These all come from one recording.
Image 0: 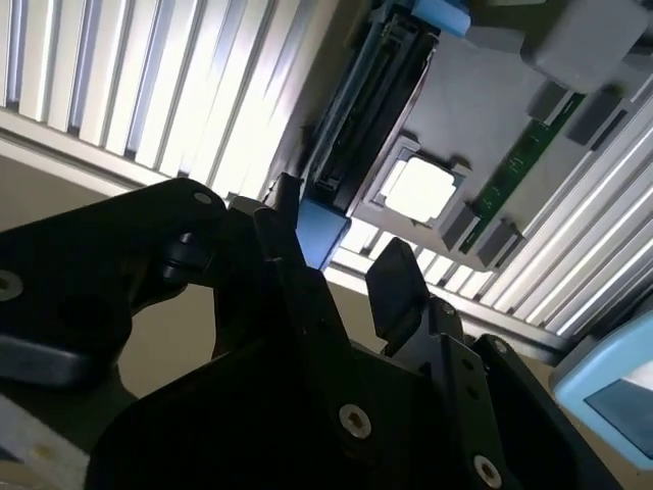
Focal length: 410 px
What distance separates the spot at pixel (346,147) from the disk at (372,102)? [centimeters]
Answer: 1.8 centimetres
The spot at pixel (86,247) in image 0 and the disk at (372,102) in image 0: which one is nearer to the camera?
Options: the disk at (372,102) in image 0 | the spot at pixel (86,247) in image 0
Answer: the spot at pixel (86,247) in image 0
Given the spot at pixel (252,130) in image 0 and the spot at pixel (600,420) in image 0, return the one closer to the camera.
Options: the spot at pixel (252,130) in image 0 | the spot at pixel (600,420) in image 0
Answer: the spot at pixel (252,130) in image 0
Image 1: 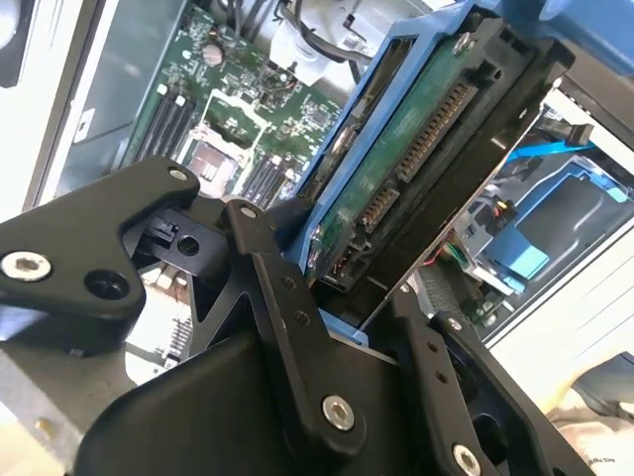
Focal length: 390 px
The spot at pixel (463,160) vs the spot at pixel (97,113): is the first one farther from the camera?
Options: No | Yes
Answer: No
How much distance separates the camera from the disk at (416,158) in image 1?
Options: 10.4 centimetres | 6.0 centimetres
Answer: 10.4 centimetres
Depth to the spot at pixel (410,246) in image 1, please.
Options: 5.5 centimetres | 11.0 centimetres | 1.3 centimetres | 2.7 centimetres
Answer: 11.0 centimetres
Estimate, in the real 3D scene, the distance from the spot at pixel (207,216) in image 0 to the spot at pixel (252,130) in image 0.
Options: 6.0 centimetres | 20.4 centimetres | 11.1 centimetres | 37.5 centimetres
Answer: 20.4 centimetres
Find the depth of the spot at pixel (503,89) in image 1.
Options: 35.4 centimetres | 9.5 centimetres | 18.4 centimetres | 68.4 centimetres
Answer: 9.5 centimetres
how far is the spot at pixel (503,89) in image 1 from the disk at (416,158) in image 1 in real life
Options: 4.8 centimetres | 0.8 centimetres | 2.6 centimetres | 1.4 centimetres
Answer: 2.6 centimetres
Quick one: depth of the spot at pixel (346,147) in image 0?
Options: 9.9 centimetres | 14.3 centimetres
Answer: 14.3 centimetres
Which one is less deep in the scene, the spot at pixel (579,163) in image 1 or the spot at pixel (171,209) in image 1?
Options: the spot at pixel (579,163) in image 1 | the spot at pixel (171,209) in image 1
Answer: the spot at pixel (171,209) in image 1
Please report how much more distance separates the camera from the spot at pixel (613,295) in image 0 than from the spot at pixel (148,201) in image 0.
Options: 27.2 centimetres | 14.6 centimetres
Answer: 27.2 centimetres
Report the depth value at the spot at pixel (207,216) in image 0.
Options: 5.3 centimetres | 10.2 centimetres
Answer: 10.2 centimetres
